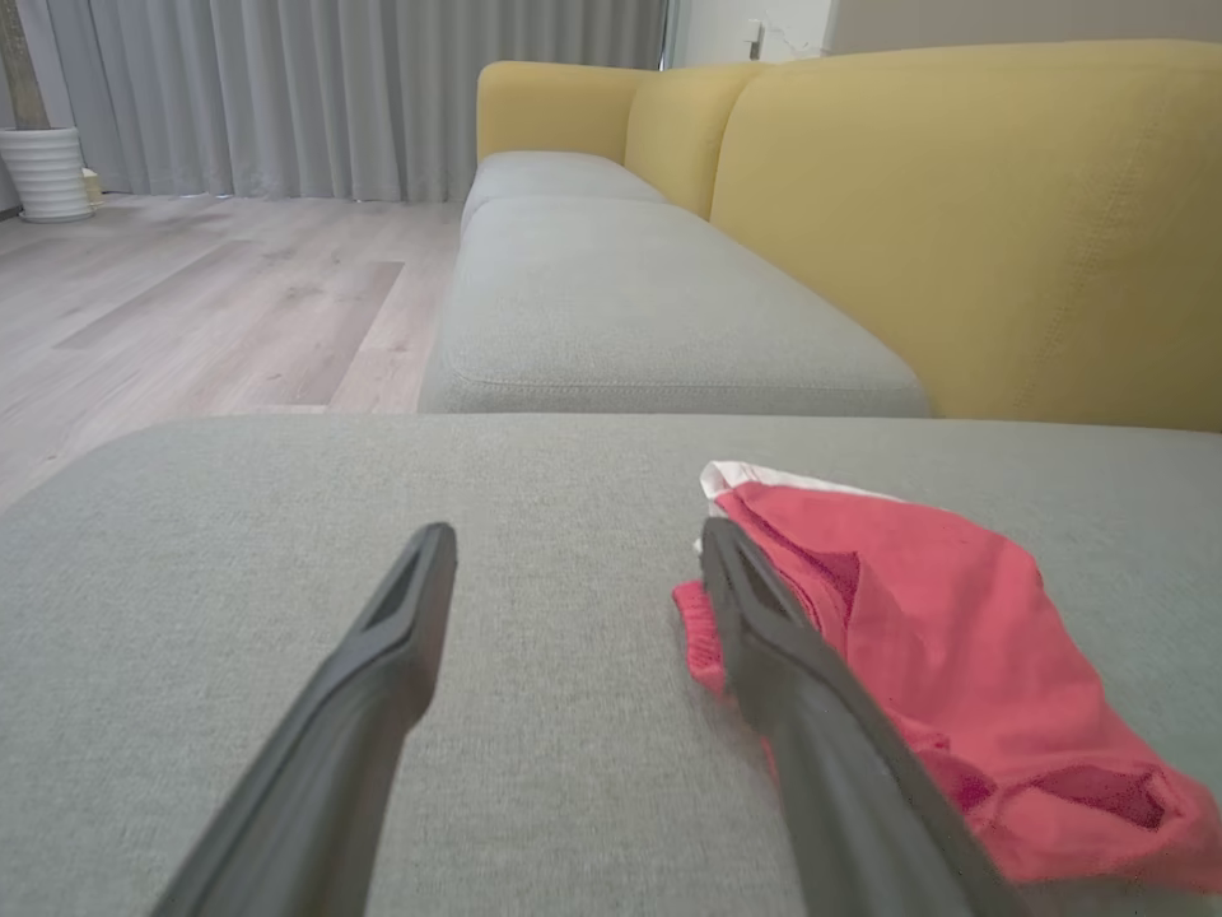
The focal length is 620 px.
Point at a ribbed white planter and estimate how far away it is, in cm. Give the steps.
Position in the image: (49, 172)
Edge pixels: (13, 183), (81, 158)
Apparent size = sqrt((81 - 13)^2 + (183 - 158)^2) = 72 px
Real size ≈ 29.9 cm
Distance = focal length * real size / apparent size = 620 * 29.9 / 72 = 257.5 cm
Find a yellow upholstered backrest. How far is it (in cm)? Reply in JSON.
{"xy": [1034, 229], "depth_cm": 60.1}
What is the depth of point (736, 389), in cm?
63.8
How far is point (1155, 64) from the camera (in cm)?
52.2
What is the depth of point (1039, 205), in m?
0.60
